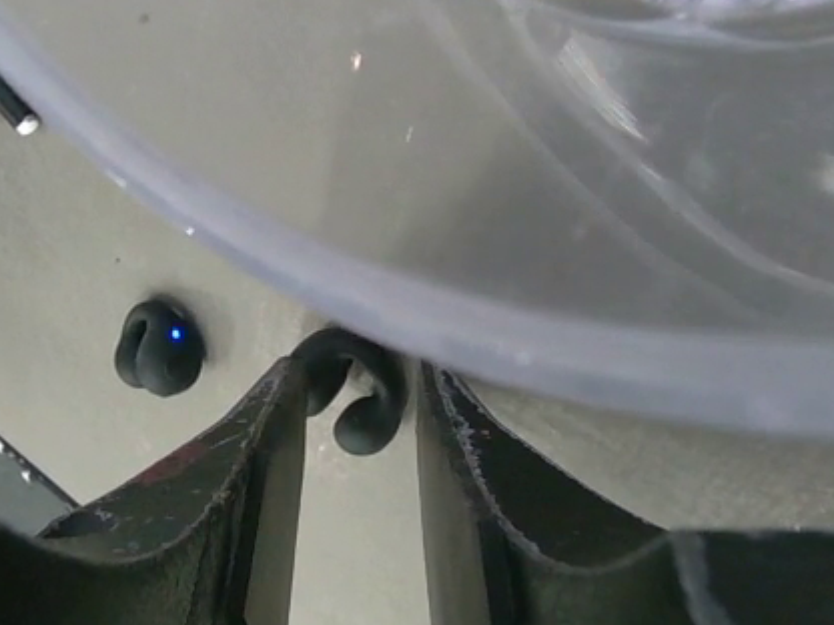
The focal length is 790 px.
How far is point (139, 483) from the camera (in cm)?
8.7
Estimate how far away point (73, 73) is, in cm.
17.8
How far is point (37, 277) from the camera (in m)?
0.224
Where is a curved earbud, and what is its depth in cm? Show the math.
Position in the image: (161, 353)
Edges: (148, 390), (176, 305)
Span in pixels = sqrt((176 - 148)^2 + (390 - 305)^2) = 89 px
Actual span: about 2.1 cm
Distance = focal length * actual span / span in pixels = 790 * 2.1 / 89 = 18.6 cm
